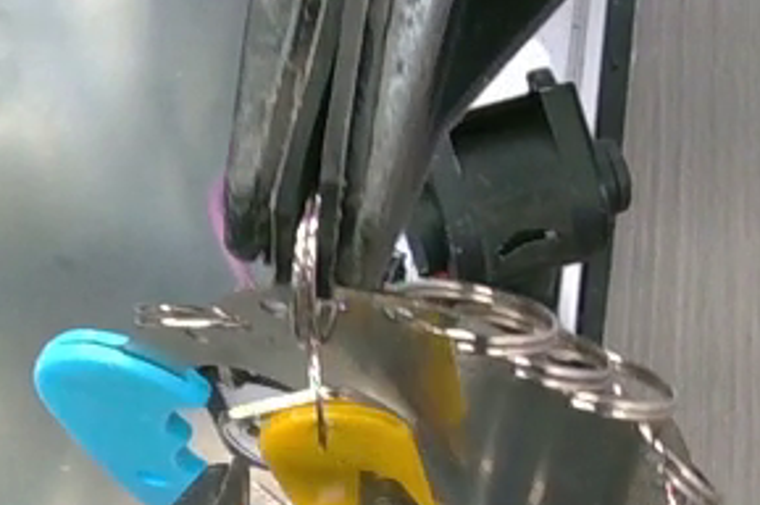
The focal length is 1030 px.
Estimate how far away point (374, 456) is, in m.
0.133
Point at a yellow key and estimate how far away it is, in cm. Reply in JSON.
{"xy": [369, 440], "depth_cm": 13.1}
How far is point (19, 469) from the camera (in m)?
0.528
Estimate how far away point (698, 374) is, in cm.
50.4
